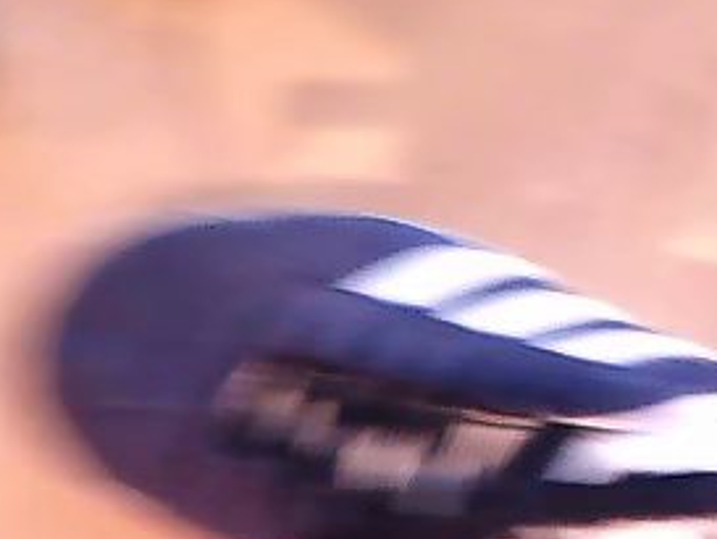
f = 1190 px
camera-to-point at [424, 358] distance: 27.4cm
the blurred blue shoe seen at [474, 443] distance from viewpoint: 26.2cm
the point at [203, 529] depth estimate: 31.6cm
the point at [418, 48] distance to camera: 35.3cm
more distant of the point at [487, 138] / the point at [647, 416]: The point at [487, 138]
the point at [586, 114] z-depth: 34.1cm
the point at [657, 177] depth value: 33.4cm
